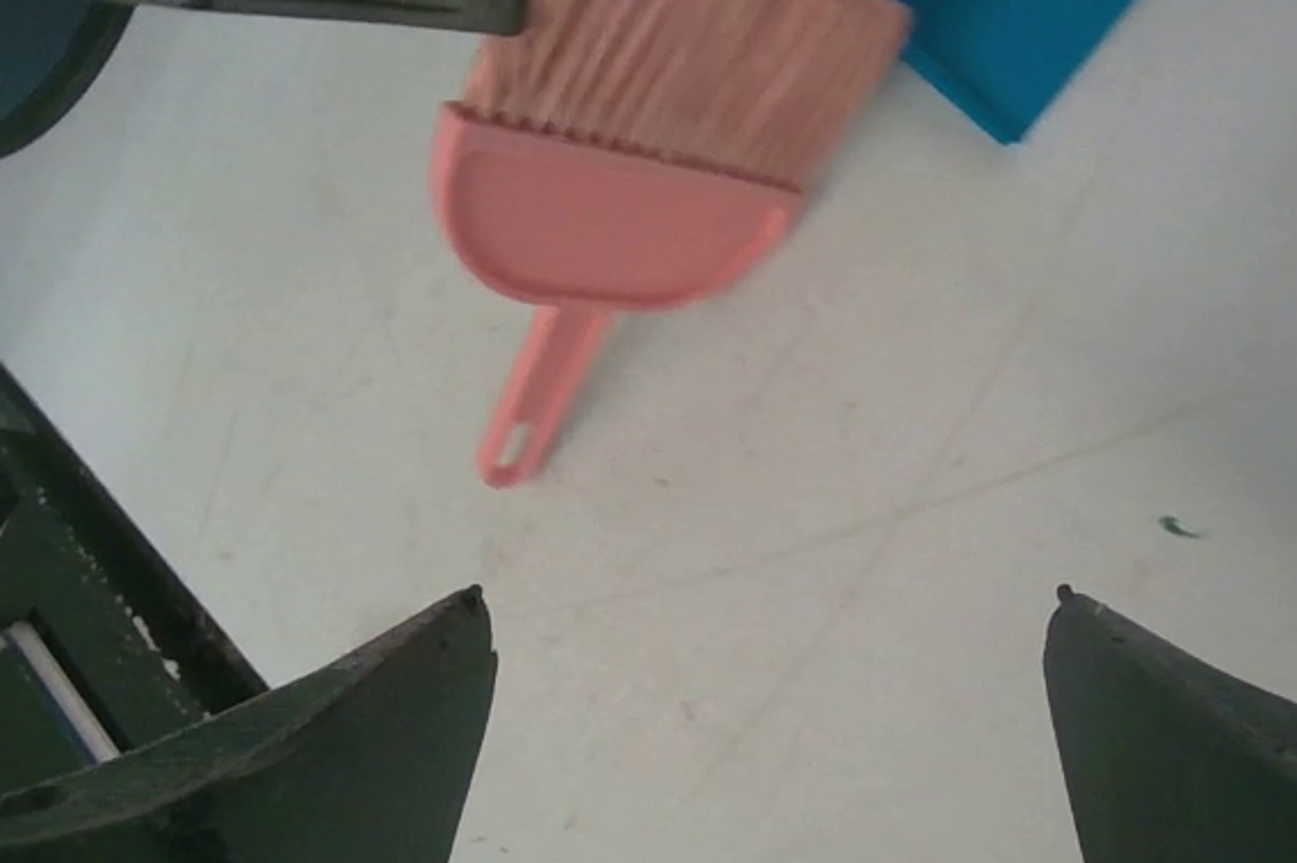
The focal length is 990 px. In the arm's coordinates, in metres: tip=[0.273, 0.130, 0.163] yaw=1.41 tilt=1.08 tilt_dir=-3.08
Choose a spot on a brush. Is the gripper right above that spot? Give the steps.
Brush: at (613, 167)
Going straight down, the gripper lands at: (967, 627)
Gap right in the picture ~ -0.076 m
Gap up in the picture ~ 0.120 m
Picture right, in the arm's axes = (cos(yaw), sin(yaw)) = (cos(1.41), sin(1.41)) = (0.160, 0.987)
Picture up, in the arm's axes = (-sin(yaw), cos(yaw)) = (-0.987, 0.160)
Move = gap right * picture right + gap up * picture up = -0.076 * (0.160, 0.987) + 0.120 * (-0.987, 0.160) = (-0.131, -0.056) m
Target = tip + move = (0.273, 0.130) + (-0.131, -0.056) = (0.142, 0.074) m
Length of the move = sqrt((-0.131)**2 + (-0.056)**2) = 0.142 m
Lined up (within 0.02 m)? 0.142 >= 0.02, so no
